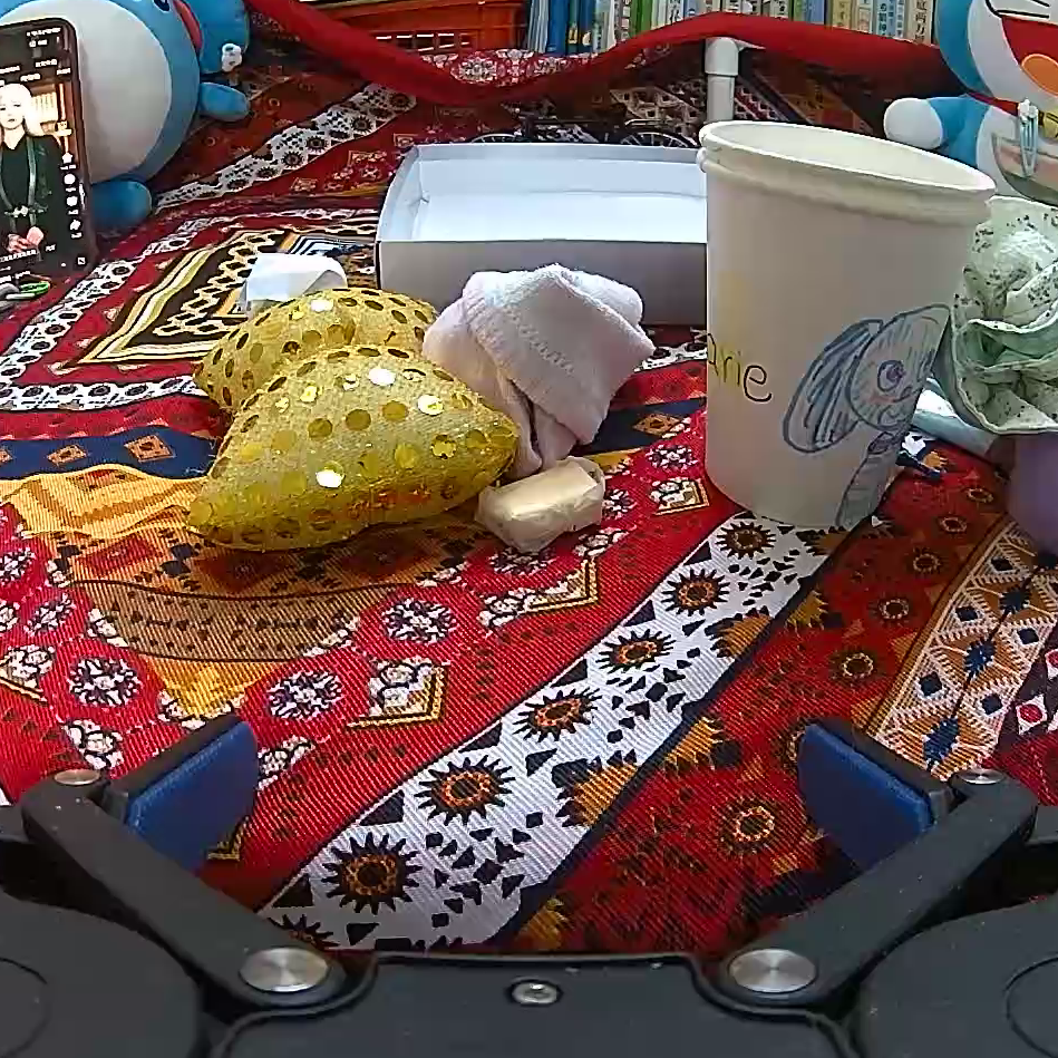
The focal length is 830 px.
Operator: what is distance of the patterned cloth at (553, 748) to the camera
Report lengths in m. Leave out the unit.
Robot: 0.154
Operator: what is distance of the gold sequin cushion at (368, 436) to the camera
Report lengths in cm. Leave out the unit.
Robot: 19.0
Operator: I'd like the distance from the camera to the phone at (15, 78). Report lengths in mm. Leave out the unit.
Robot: 353
